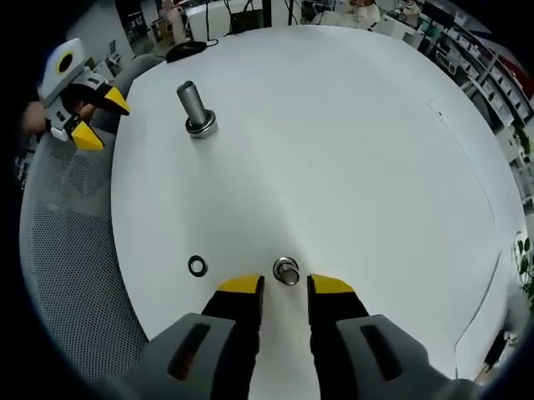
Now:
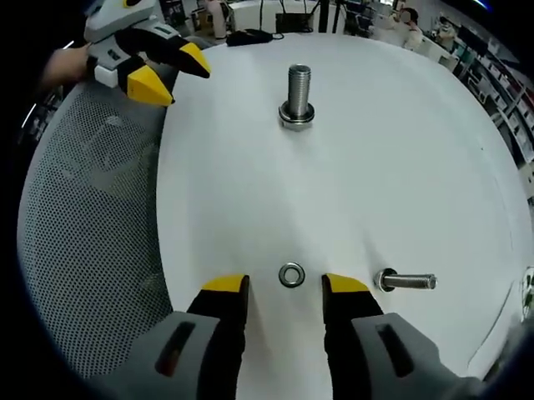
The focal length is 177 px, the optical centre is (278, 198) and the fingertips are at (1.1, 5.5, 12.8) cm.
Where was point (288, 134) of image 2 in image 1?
[195, 144]
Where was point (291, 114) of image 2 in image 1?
[195, 124]
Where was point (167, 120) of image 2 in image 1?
[115, 151]
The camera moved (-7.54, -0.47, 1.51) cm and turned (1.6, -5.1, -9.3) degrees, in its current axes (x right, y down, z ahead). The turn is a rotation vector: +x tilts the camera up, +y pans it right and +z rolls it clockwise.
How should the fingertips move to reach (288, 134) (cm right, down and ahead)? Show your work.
In image 1: (195, 144)
Lens distortion: too large to triangulate
Depth: about 17.3 cm
Right of the camera: about 1.0 cm
Down from the camera: about -6.6 cm
Offset = (right, down, depth) - fingertips = (1.0, -6.6, 17.3) - (1.1, 5.5, 12.8) = (-0.1, -12.1, 4.5) cm
Between the fingers? no
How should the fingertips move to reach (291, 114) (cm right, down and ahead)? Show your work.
In image 1: (195, 124)
Lens distortion: too large to triangulate
Depth: about 16.0 cm
Right of the camera: about 1.3 cm
Down from the camera: about -8.3 cm
Offset = (right, down, depth) - fingertips = (1.3, -8.3, 16.0) - (1.1, 5.5, 12.8) = (0.2, -13.8, 3.2) cm
Between the fingers? no
